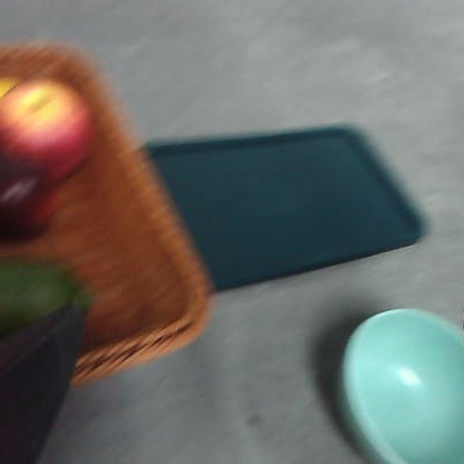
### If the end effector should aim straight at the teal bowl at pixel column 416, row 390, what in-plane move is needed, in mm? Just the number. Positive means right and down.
107, 213

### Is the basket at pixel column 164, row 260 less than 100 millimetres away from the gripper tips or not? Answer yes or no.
no

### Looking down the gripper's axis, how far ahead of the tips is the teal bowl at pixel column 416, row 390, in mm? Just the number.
216

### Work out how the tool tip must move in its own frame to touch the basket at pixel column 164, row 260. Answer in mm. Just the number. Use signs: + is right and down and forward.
-79, 101, 216

